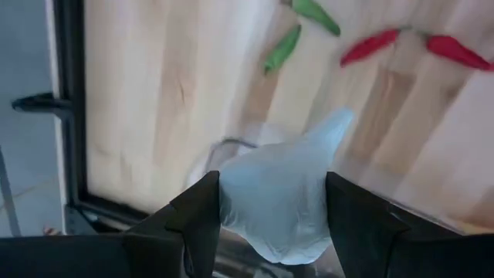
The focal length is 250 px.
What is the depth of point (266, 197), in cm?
10.1
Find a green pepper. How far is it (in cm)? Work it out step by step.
Location: (280, 53)
Edges: (264, 73), (300, 26)
Span in pixels = √((300 − 264)² + (73 − 26)²) = 59 px
Physical span ≈ 5.7 cm
Depth = focal length × physical span ÷ span in pixels = 250 × 5.7 ÷ 59 = 24.2 cm
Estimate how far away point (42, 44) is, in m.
0.279
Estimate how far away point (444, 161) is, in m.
0.274
